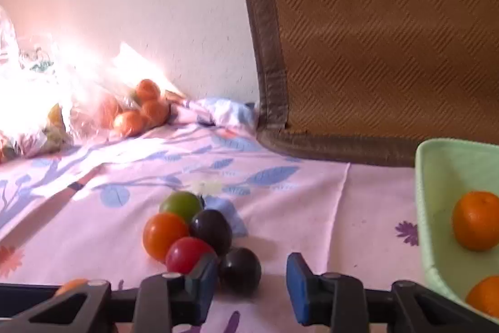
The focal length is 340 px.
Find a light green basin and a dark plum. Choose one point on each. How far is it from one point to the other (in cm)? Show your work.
Light green basin: pixel (485, 167), depth ≈ 20.8 cm
Dark plum: pixel (240, 269), depth ≈ 16.9 cm
Difference across the image ≈ 18.8 cm
Depth difference = 20.8 - 16.9 = 3.9 cm
Straight-line distance = √(difference across the image² + depth difference²) = √(18.8² + 3.9²) = 19.2 cm
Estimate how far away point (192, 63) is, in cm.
44.0
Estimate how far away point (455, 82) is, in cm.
31.9
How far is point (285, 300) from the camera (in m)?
0.173
